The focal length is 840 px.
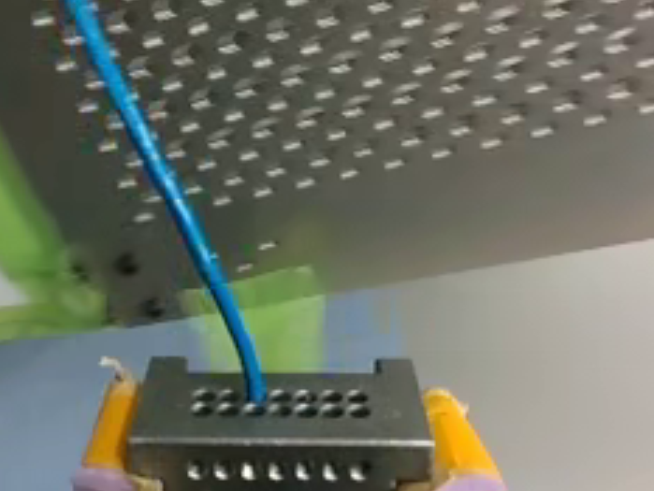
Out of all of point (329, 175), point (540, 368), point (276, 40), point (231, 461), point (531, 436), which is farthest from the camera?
point (531, 436)

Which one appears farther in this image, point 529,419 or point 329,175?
point 529,419

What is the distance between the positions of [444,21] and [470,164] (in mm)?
65

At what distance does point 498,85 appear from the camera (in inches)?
13.44

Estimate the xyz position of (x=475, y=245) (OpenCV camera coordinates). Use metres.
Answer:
(0.068, 0.000, 0.392)

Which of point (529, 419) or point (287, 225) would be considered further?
point (529, 419)

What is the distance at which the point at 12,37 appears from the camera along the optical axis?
1.128ft

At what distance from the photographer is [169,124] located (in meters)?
0.365

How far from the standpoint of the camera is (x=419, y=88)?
34.5cm

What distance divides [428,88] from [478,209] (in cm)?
6.4

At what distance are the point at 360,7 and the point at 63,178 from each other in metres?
0.159

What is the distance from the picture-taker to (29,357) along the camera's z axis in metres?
0.574

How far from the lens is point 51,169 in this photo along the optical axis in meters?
0.384

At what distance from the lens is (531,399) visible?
1.646 feet

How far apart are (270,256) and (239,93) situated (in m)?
0.088

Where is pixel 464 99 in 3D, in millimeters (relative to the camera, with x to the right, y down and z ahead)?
(55, -58, 347)

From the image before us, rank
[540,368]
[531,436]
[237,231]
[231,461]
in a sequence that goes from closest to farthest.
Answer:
[231,461], [237,231], [540,368], [531,436]

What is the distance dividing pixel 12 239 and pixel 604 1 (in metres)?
0.286

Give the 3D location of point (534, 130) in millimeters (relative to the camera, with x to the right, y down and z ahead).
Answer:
(84, -46, 353)

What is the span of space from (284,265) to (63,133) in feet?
0.393

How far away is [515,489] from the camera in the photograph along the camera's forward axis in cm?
55.7

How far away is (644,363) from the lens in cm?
45.0

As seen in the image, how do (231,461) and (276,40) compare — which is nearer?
(231,461)
